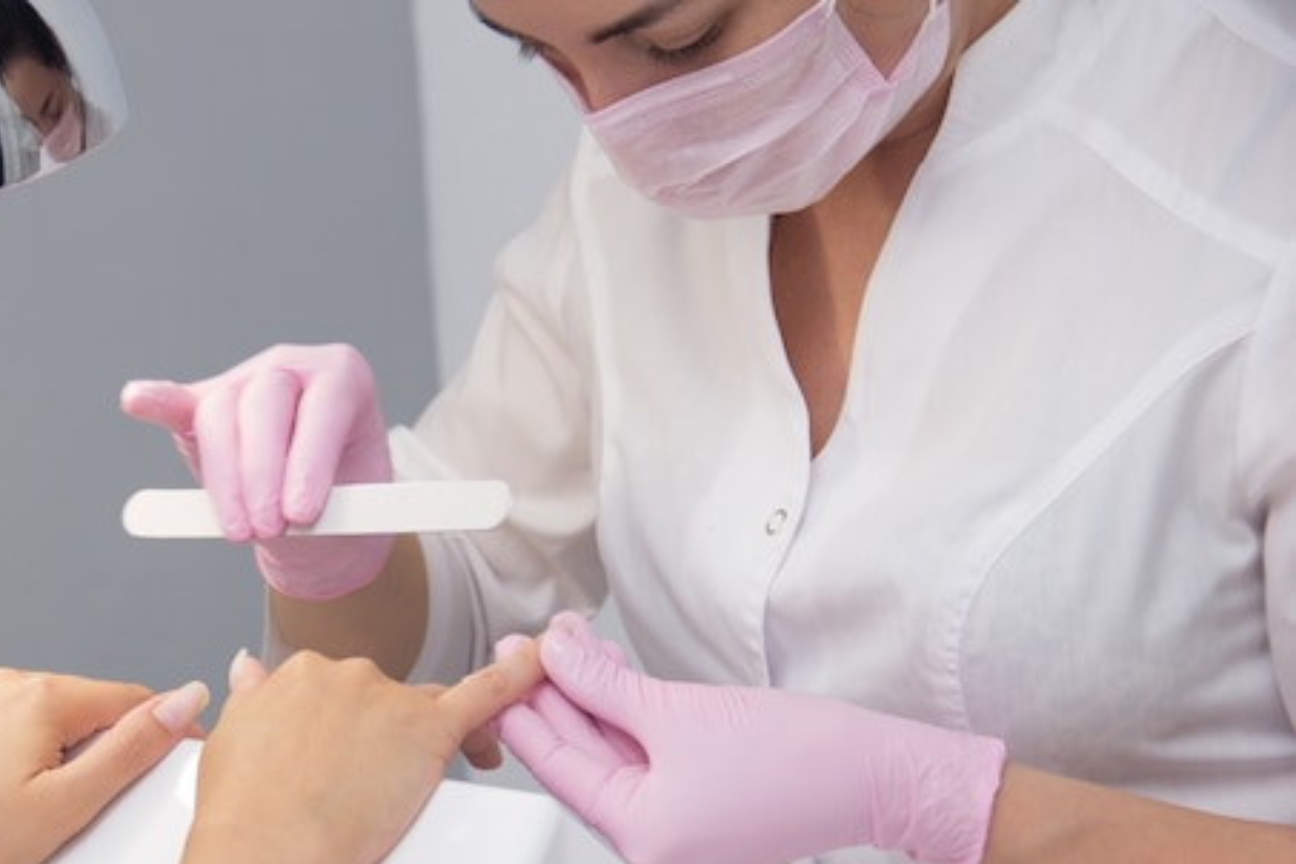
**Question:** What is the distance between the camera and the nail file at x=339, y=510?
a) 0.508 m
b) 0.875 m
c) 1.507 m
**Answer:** c

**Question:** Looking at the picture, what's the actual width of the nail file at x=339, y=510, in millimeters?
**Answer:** 20 mm

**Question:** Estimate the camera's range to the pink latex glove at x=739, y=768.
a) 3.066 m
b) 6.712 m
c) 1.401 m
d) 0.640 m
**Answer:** c

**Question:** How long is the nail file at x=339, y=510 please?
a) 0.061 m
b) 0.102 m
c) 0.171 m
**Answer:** c

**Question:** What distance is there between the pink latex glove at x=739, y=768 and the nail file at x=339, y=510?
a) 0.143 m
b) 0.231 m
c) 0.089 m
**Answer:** b

